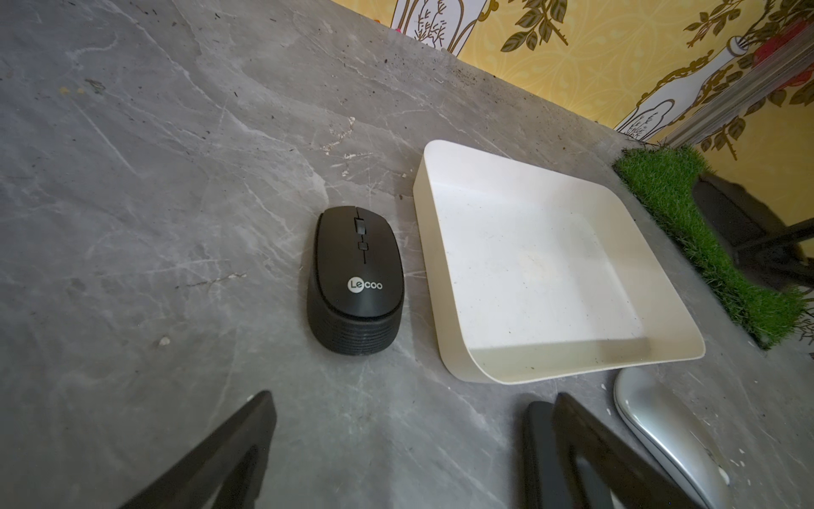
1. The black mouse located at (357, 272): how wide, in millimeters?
56
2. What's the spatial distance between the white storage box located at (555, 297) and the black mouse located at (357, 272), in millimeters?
205
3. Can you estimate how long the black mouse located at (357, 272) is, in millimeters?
95
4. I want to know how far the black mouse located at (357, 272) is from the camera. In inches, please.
7
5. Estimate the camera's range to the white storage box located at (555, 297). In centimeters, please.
27
